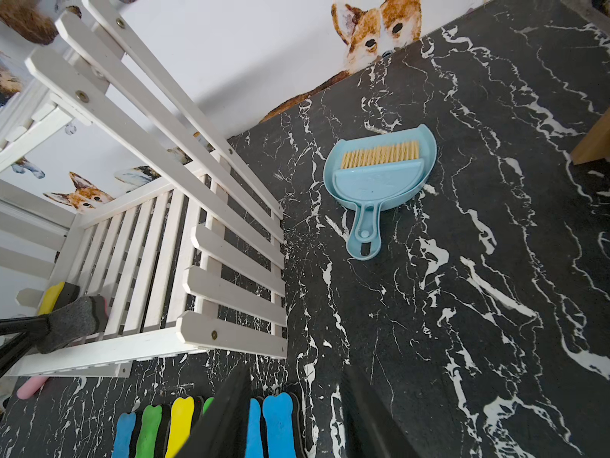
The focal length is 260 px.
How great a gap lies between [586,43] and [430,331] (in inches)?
14.86

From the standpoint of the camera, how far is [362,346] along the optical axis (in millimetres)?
283

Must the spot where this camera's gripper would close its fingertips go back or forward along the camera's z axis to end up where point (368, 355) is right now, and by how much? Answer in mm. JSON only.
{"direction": "forward", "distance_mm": 182}

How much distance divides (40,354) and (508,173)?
563 mm

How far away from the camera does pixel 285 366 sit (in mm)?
308

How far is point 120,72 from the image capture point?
0.552 ft

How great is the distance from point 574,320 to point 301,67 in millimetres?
510

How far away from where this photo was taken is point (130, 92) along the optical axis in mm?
174

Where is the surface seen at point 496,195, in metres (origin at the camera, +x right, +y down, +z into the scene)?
(0.212, -0.034, 0.292)

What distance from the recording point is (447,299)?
0.885ft

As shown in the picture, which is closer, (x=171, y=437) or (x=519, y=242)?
(x=519, y=242)

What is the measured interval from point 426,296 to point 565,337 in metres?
0.11

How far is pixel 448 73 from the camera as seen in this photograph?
39.1cm

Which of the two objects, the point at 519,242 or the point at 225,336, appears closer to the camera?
the point at 225,336

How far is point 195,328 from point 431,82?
1.446ft

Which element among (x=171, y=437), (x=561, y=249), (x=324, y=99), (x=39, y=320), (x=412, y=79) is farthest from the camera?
(x=324, y=99)

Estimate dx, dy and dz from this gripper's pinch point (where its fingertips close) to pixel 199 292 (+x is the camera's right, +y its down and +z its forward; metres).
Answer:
(-0.074, -0.009, 0.088)

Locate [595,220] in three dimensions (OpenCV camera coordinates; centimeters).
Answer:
(27.0, -0.8, 24.8)

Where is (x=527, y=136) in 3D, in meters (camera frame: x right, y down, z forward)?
(0.256, -0.099, 0.305)

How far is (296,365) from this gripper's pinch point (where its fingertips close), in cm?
23.1

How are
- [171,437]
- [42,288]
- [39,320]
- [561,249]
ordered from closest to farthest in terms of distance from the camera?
1. [561,249]
2. [39,320]
3. [171,437]
4. [42,288]

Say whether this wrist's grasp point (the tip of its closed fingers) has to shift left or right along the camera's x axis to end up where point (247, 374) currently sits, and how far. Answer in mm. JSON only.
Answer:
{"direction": "left", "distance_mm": 17}

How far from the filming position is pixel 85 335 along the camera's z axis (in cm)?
26.8

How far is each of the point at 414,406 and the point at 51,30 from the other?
2.320 ft

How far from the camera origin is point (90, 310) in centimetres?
27.5

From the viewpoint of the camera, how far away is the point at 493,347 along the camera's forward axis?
0.781ft

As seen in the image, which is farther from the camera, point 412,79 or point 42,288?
point 412,79
